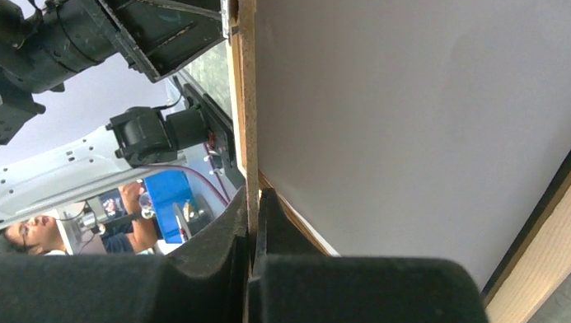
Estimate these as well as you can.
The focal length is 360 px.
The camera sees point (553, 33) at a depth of 13.9 cm.
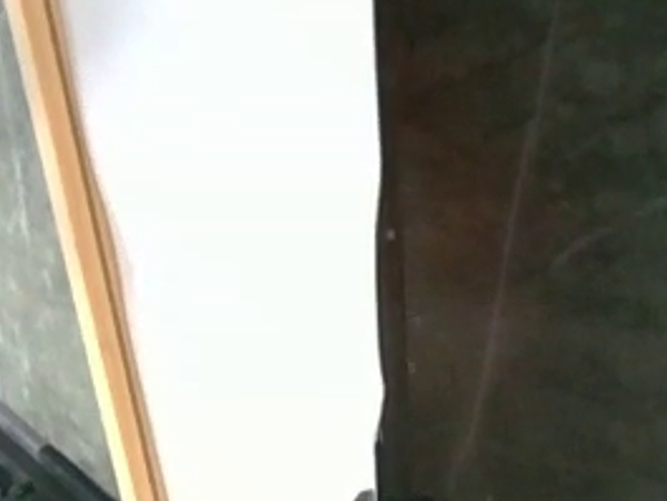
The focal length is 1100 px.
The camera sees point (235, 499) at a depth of 35.9 cm.
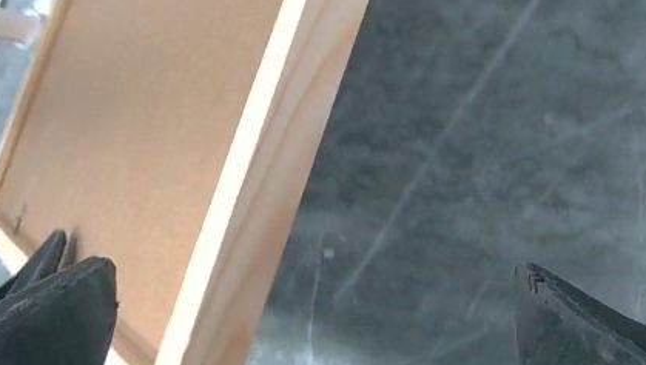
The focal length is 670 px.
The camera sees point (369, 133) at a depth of 45.9 cm.
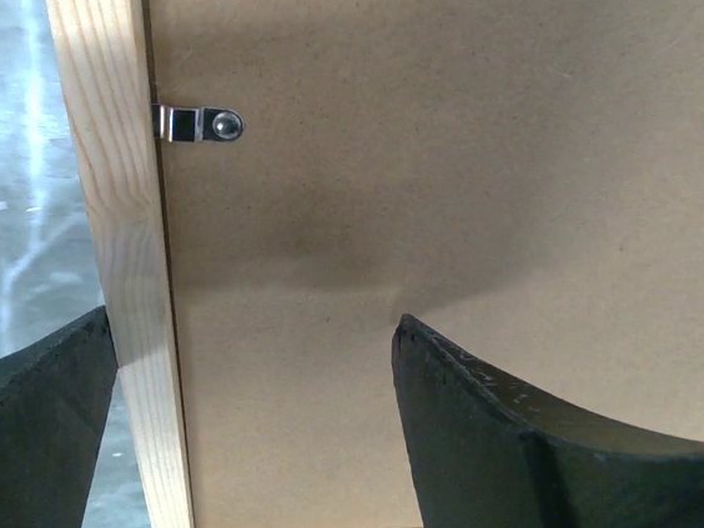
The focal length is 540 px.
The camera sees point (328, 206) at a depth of 14.9 cm.
